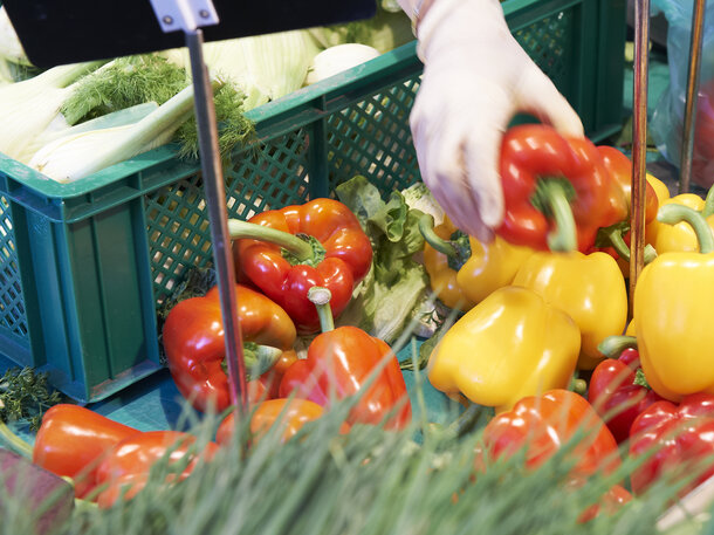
(1) The red bell pepper @ x=350, y=372 — depth?
Solution: Around 113.7 cm
(2) What's the distance from my viewpoint to the yellow bell pepper @ x=699, y=315?
Solution: Around 106.5 cm
(3) Estimate the distance from the camera to point x=178, y=274.
Solution: Around 126.8 cm
(4) Can you estimate how far the red bell pepper @ x=350, y=372 is from point x=336, y=249?
Solution: Around 16.6 cm
